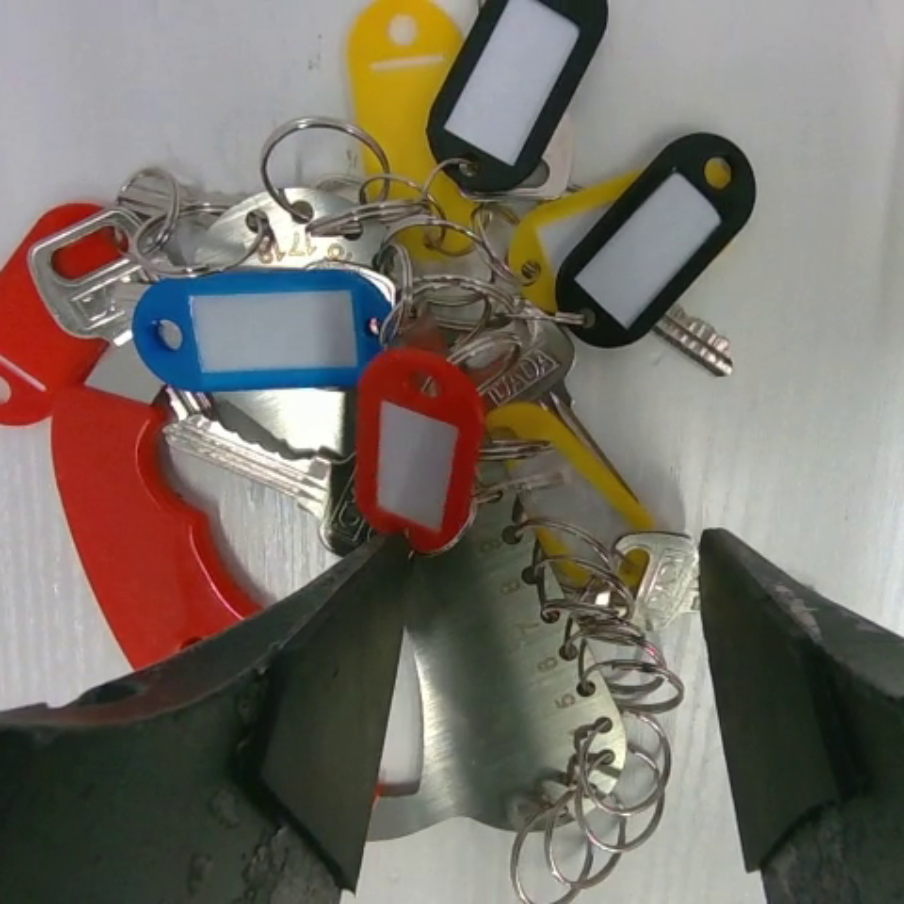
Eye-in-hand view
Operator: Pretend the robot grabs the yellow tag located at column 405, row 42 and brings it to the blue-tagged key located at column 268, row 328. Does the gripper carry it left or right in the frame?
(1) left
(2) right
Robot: (1)
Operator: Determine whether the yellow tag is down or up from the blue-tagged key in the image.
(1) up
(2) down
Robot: (1)
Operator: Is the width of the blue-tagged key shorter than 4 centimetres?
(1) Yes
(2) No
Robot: (1)
